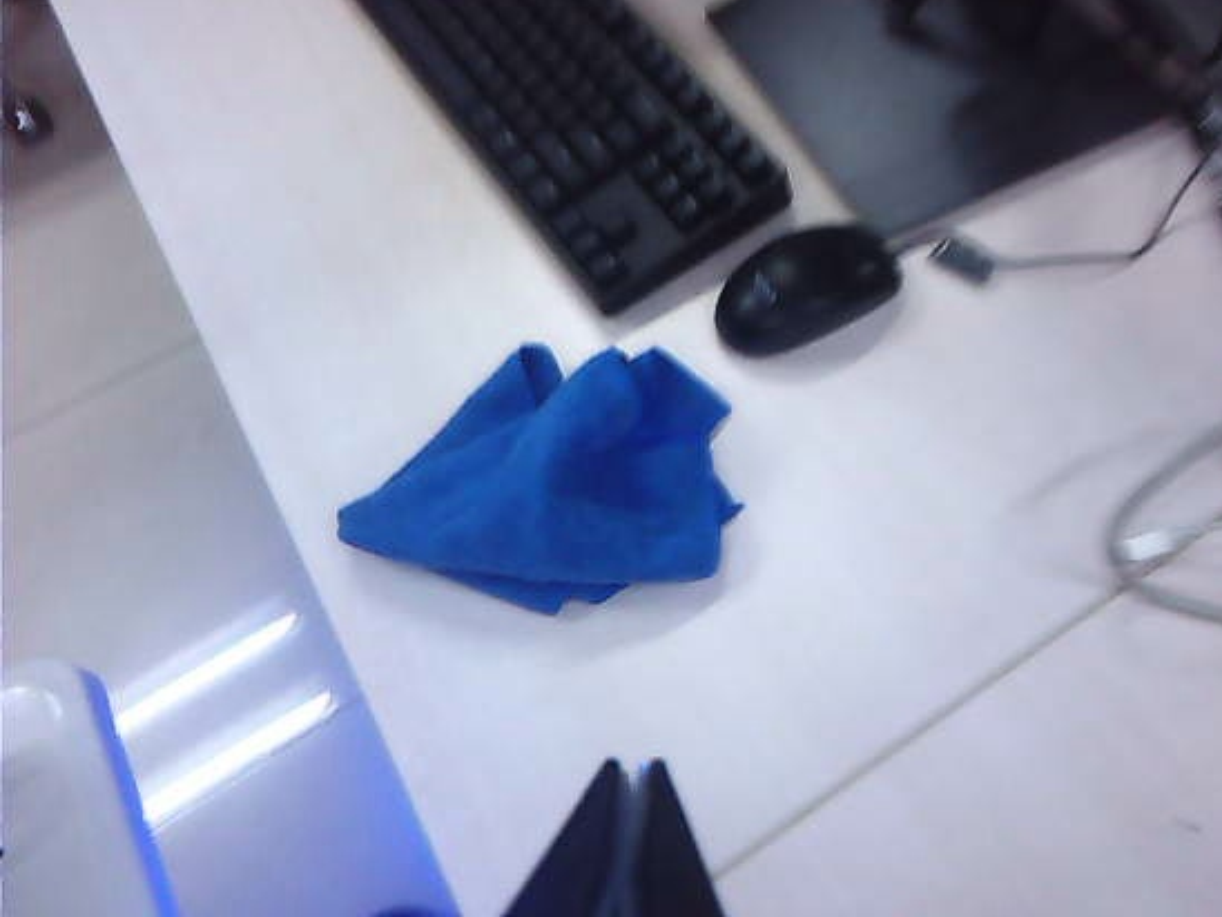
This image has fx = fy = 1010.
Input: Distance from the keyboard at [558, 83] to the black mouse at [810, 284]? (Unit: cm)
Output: Measured point to point, the black mouse at [810, 284] and the keyboard at [558, 83] are 21.3 centimetres apart.
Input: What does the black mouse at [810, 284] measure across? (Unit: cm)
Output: Width-wise, the black mouse at [810, 284] comes in at 6.1 centimetres.
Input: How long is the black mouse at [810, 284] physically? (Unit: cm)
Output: Taking its longest dimension, the black mouse at [810, 284] measures about 10.9 centimetres.
